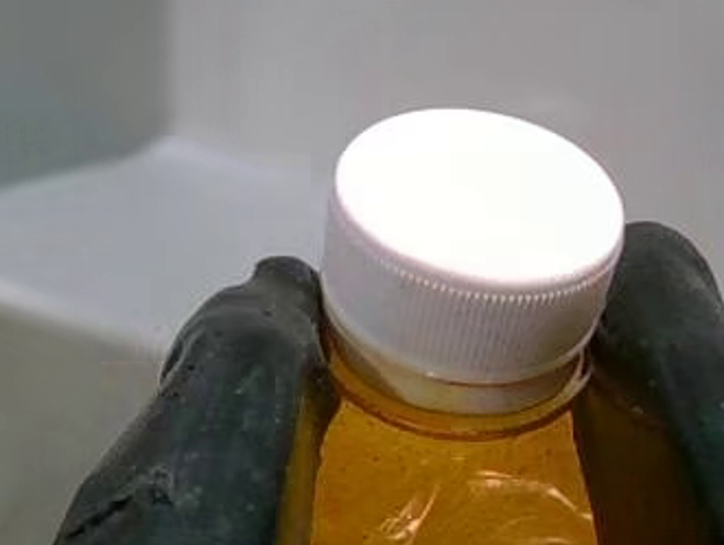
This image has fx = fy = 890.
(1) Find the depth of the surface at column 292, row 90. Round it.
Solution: Approximately 22 cm
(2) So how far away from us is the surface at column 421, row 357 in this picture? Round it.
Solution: Approximately 8 cm
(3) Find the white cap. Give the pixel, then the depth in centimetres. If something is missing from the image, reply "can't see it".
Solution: column 475, row 246, 7 cm
